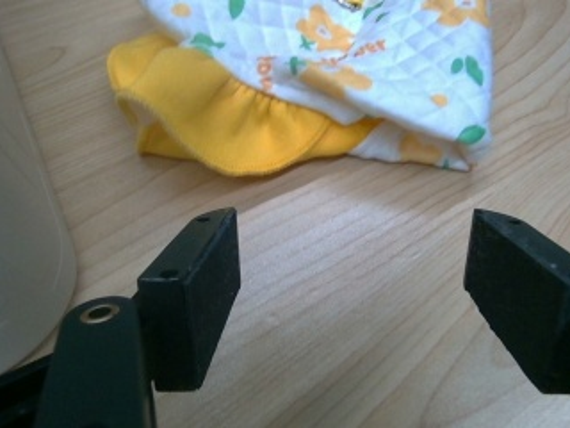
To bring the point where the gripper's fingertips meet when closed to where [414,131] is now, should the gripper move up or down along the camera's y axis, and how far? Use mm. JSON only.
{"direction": "up", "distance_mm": 38}

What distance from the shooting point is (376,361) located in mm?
119

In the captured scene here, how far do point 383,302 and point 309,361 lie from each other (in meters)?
0.032

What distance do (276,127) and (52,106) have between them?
0.340 feet

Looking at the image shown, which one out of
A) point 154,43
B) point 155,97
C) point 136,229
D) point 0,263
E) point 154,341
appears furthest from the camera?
point 154,43

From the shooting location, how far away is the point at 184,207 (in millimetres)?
149

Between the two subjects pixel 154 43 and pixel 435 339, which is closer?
pixel 435 339

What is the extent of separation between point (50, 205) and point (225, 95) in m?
0.068

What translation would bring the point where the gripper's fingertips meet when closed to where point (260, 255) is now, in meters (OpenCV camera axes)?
(-0.027, 0.007, 0.026)

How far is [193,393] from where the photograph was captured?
0.116 m

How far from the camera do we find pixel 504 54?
0.635ft

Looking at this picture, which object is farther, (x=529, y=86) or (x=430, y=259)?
(x=529, y=86)

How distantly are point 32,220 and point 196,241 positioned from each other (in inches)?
2.31

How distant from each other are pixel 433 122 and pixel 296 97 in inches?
2.00

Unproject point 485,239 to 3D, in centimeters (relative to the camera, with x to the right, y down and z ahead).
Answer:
(4.5, 0.6, 8.2)

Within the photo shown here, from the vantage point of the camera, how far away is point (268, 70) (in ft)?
0.470

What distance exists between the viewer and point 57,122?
0.563ft

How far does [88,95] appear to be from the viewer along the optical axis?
180 millimetres

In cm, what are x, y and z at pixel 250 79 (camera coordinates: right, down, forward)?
(-1.2, -4.9, 14.2)

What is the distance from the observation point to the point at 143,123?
5.57 inches

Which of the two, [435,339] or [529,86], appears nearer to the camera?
[435,339]

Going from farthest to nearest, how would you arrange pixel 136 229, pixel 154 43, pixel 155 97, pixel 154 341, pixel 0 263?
1. pixel 154 43
2. pixel 136 229
3. pixel 155 97
4. pixel 0 263
5. pixel 154 341

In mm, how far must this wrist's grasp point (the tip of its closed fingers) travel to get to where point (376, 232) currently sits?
33

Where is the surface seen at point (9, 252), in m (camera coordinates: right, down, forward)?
(-0.066, 0.009, 0.098)

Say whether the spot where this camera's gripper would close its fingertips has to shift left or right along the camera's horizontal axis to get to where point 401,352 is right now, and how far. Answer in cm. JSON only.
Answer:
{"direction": "right", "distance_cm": 1.8}

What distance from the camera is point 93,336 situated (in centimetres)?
6.1

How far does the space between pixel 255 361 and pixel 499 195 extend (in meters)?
0.113
